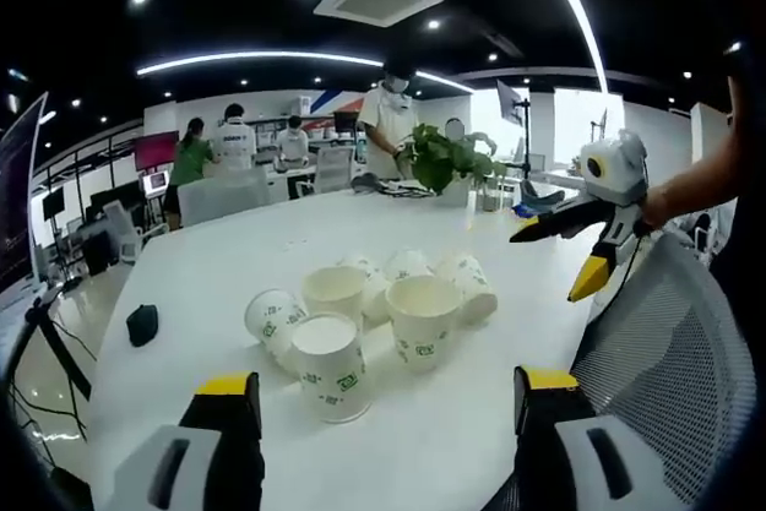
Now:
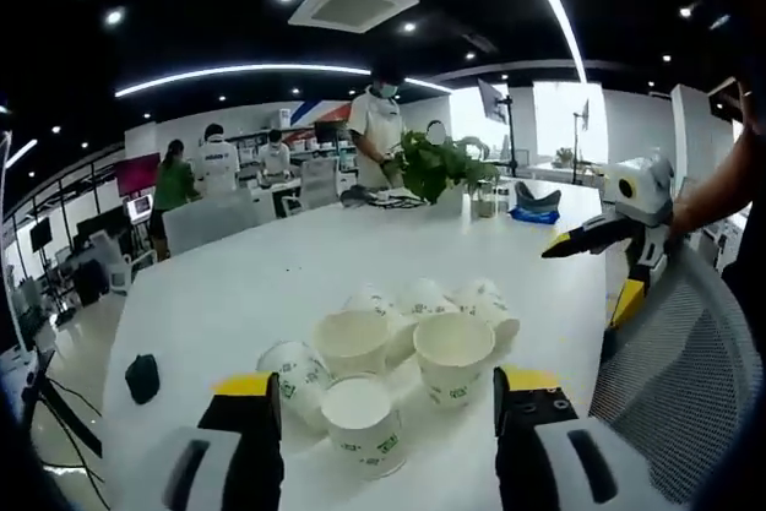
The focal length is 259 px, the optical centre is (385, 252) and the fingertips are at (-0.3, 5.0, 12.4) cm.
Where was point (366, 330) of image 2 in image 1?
[346, 279]
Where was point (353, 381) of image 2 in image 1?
[325, 319]
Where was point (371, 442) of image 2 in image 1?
[331, 375]
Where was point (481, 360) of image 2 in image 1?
[444, 315]
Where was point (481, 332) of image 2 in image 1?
[449, 292]
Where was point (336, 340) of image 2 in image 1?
[318, 285]
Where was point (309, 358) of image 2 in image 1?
[293, 305]
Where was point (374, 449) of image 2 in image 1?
[333, 383]
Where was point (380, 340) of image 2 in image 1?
[357, 288]
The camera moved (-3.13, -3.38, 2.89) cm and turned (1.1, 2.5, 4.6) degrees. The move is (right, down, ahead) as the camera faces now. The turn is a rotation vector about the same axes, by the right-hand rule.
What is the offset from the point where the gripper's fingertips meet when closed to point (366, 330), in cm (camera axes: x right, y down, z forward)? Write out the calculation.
In image 1: (346, 279)
Lens distortion: small
With the camera's turn undone = (346, 279) rotated by (-1.1, -2.5, -4.6) degrees = (337, 288)
Parallax in y = 288 - 330 = -42 px
Pixels from centre = 288 - 252 = 36 px
Depth = (focal length · move down - pixels from centre · move ahead) / parallax = (259 · (-3.38) - 36 · 2.89) / (-42) = (-875.42 - 104.04) / (-42) = -979.46 / (-42) = 23.3 cm
Right of the camera ≈ -1.8 cm
Down from the camera ≈ 7.3 cm
From the fingertips = (right, down, depth) - fingertips = (-1.8, 7.3, 23.3) - (-0.3, 5.0, 12.4) = (-1.5, 2.3, 10.9) cm
Between the fingers? no
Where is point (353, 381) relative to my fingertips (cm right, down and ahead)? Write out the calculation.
In image 1: (325, 319)
Lens distortion: too large to triangulate
Estimated depth ≈ 18.1 cm
Right of the camera ≈ -2.5 cm
Down from the camera ≈ 10.0 cm
From the fingertips = (right, down, depth) - fingertips = (-2.5, 10.0, 18.1) - (-0.3, 5.0, 12.4) = (-2.2, 5.0, 5.7) cm
Between the fingers? no
